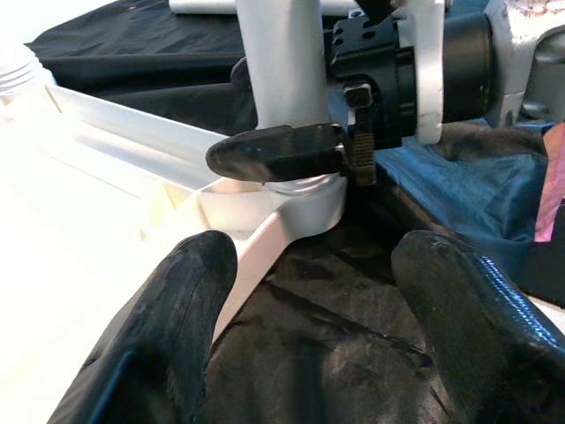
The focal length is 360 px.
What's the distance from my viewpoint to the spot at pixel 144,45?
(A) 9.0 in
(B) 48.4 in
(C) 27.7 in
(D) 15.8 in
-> (D) 15.8 in
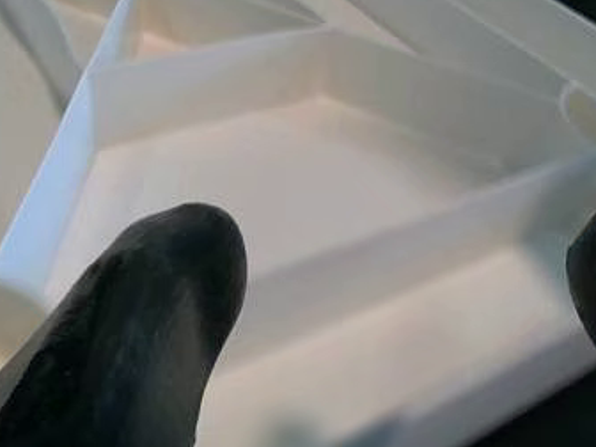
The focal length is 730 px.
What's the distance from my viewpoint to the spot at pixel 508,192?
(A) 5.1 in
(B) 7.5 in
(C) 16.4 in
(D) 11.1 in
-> (B) 7.5 in
